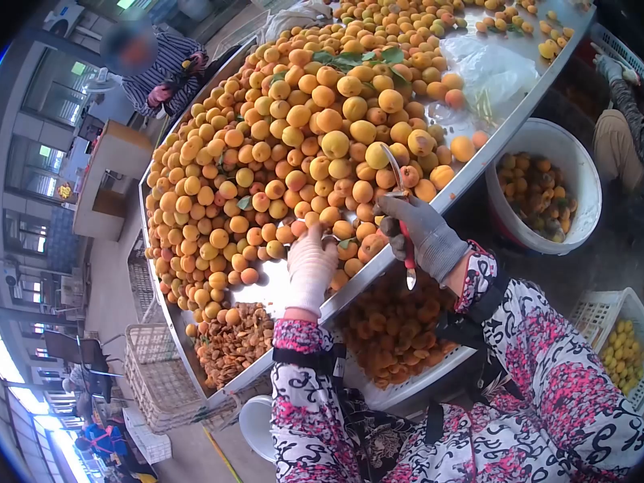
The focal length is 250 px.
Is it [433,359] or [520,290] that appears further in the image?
[433,359]

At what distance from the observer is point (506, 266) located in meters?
0.641

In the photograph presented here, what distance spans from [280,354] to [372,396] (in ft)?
1.300

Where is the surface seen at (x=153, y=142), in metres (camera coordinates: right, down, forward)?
(-2.210, -1.306, 2.479)

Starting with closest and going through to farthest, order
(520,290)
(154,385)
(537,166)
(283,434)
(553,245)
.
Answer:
(520,290), (283,434), (553,245), (537,166), (154,385)

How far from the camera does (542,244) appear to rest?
1.124 ft

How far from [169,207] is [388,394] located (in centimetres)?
73.0

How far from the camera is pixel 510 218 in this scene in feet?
1.241

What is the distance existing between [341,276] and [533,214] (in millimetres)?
510

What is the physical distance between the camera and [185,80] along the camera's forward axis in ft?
3.125

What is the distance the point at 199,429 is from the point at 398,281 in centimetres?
103.0

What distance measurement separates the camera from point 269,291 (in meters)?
0.539

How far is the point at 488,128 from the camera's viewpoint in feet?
1.189

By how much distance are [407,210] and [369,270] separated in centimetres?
13.9

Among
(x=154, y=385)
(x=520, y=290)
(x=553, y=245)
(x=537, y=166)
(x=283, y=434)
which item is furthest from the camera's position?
(x=154, y=385)

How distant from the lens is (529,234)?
1.159 ft

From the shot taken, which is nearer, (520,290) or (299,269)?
(520,290)

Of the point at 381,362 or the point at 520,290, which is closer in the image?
the point at 520,290

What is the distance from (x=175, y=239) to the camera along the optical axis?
1.866 ft

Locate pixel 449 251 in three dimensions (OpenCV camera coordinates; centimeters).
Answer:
(14.5, 1.1, 25.5)

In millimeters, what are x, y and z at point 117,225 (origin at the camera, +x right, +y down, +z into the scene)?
(-2366, -199, 2127)

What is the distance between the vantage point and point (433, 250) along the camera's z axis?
0.871 feet

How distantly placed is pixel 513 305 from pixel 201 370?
0.740 meters
